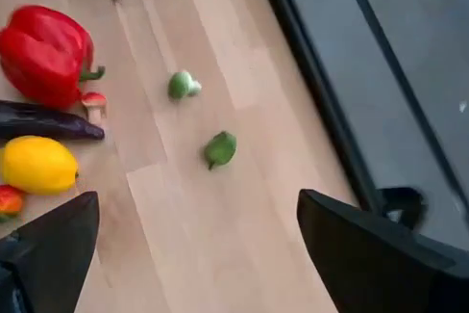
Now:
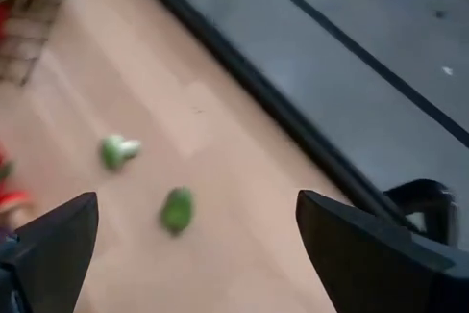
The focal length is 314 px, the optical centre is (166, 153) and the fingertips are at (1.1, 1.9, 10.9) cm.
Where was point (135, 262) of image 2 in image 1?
[175, 180]
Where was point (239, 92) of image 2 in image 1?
[294, 70]
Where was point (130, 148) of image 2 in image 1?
[196, 88]
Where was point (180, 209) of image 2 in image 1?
[222, 149]
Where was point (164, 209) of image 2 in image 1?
[208, 146]
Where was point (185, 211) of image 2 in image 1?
[226, 152]
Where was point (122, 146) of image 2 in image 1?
[191, 84]
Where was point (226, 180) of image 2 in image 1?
[262, 139]
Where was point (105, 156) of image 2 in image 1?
[171, 88]
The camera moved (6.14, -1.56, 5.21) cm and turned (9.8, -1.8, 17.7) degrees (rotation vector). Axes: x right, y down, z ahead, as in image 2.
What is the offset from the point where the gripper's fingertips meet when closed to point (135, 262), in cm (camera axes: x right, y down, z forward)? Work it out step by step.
In image 1: (175, 180)
Lens distortion: small
Corrected for the turn = (175, 180) rotated by (-9.8, 1.8, -17.7) degrees = (202, 229)
Shift in x = 202 - 135 = 67 px
Pixels from centre = 202 - 166 = 36 px
Depth = (focal length * move right - pixels from centre * move ahead) / shift = (314 * 6.14 - 36 * 5.21) / 67 = (1927.96 - 187.56) / 67 = 1740.4 / 67 = 26.0 cm
Right of the camera = (x - centre x) * depth / focal length = (135 - 166) * 26.0 / 314 = -2.6 cm
Down from the camera = (y - centre y) * depth / focal length = (262 - 153) * 26.0 / 314 = 9.0 cm
From the fingertips = (right, down, depth) - fingertips = (-2.6, 9.0, 26.0) - (1.1, 1.9, 10.9) = (-3.7, 7.1, 15.1) cm
Between the fingers? no
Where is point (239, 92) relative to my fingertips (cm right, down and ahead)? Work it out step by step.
In image 1: (294, 70)
Lens distortion: small
Corrected for the turn = (294, 70) rotated by (-9.8, 1.8, -17.7) degrees = (278, 89)
Shift in x = 278 - 239 = 39 px
Pixels from centre = 278 - 166 = 112 px
Depth = (focal length * move right - pixels from centre * move ahead) / shift = (314 * 6.14 - 112 * 5.21) / 39 = (1927.96 - 583.52) / 39 = 1344.44 / 39 = 34.5 cm
Right of the camera = (x - centre x) * depth / focal length = (239 - 166) * 34.5 / 314 = 8.0 cm
Down from the camera = (y - centre y) * depth / focal length = (92 - 153) * 34.5 / 314 = -6.7 cm
From the fingertips = (right, down, depth) - fingertips = (8.0, -6.7, 34.5) - (1.1, 1.9, 10.9) = (6.9, -8.6, 23.6) cm
Between the fingers? no
